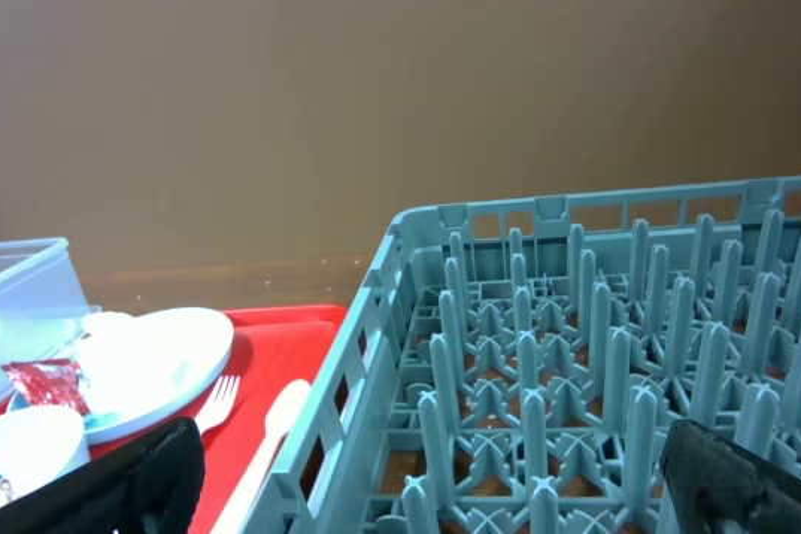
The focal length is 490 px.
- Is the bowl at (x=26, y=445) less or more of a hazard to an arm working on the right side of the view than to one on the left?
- less
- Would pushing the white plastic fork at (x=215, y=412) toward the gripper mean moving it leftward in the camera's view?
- no
